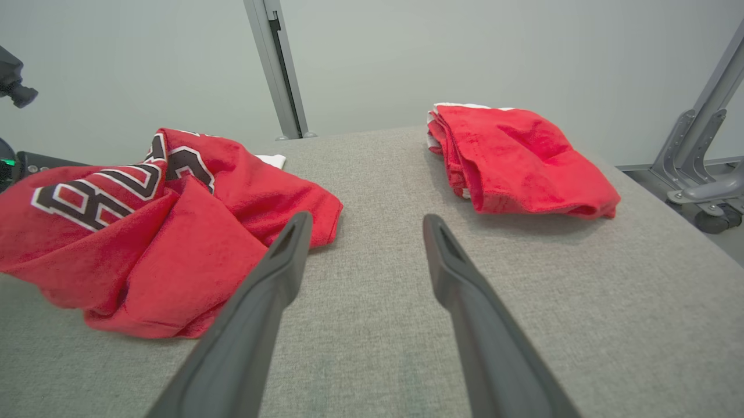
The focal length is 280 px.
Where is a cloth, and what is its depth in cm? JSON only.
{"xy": [138, 240], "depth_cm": 17.6}
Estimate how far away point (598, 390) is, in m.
0.140
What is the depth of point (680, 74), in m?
0.633
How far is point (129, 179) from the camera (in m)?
0.181
